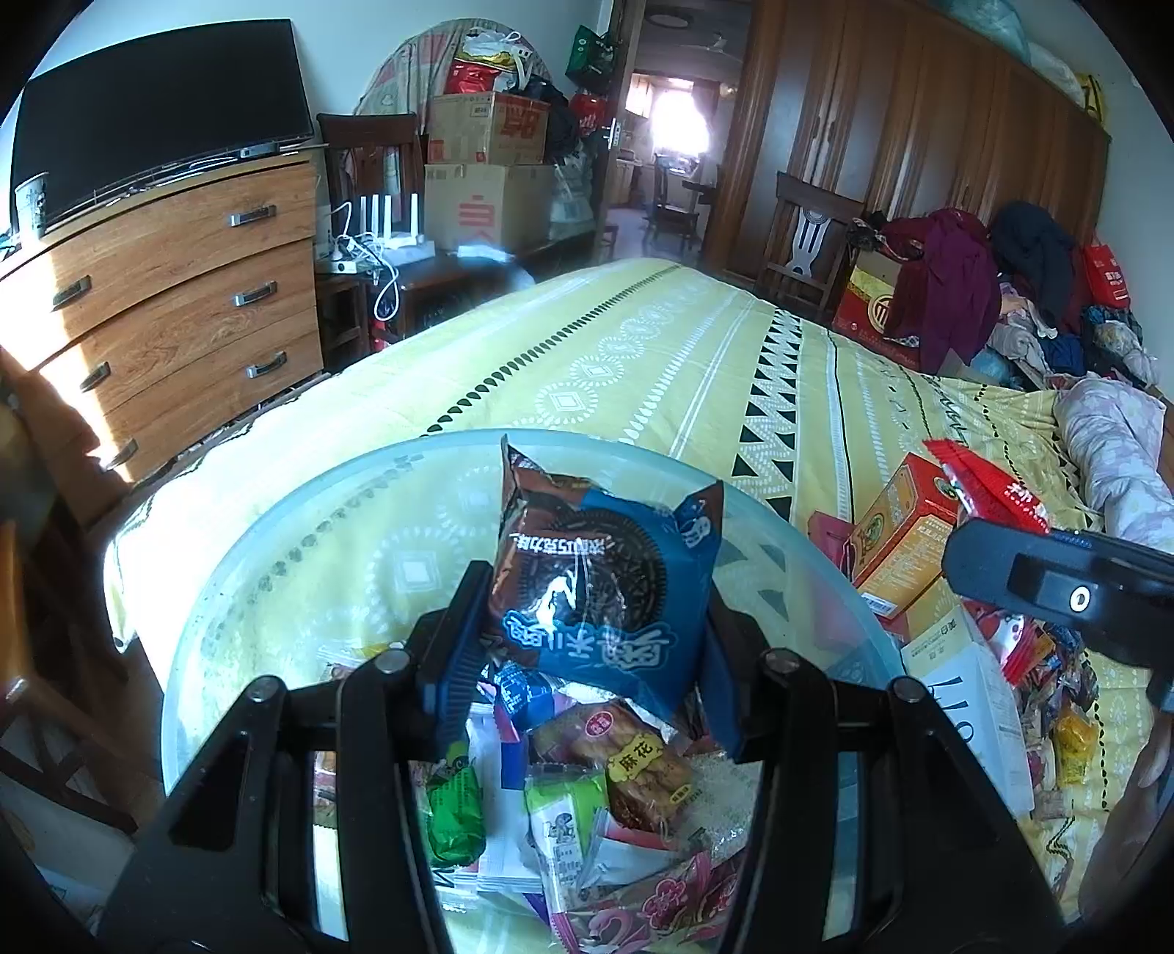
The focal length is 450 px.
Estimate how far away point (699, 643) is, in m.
0.089
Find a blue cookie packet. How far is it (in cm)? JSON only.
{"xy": [601, 581], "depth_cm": 9.0}
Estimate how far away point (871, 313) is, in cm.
137.6
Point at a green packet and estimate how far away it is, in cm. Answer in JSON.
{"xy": [454, 826], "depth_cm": 14.3}
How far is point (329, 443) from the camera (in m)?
0.393
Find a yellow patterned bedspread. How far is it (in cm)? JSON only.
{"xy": [646, 352], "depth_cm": 67.8}
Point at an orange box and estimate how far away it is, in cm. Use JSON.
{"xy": [899, 541], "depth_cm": 30.3}
